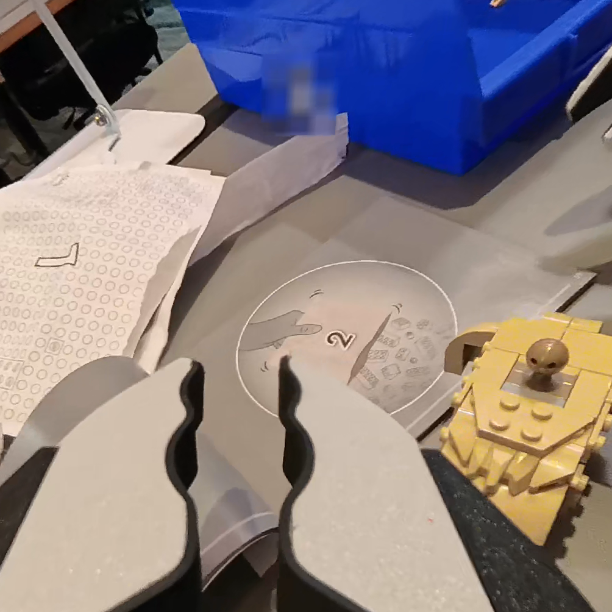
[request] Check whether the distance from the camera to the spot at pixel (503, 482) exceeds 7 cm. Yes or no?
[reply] Yes
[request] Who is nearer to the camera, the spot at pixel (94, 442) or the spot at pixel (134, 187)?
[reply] The spot at pixel (94, 442)
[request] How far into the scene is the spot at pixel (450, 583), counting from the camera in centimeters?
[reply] 6.5 cm
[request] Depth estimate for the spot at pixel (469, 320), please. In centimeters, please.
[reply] 23.9 cm
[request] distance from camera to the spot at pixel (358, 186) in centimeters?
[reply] 34.2 cm
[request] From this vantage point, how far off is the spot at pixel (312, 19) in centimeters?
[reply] 32.4 cm
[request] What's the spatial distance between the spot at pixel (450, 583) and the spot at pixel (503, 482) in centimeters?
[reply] 7.7 cm
